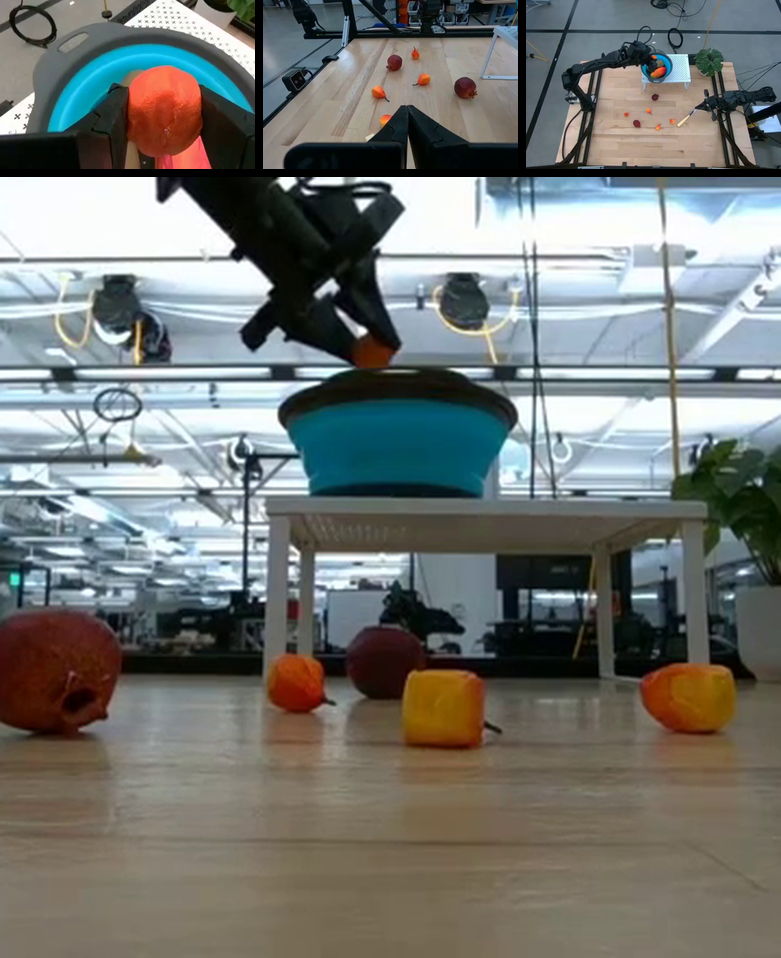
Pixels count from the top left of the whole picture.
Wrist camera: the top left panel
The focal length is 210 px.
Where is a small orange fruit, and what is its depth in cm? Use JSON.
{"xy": [165, 108], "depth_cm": 8.7}
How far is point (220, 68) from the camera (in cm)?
21.2
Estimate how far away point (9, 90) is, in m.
1.221
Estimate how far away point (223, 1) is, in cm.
45.6
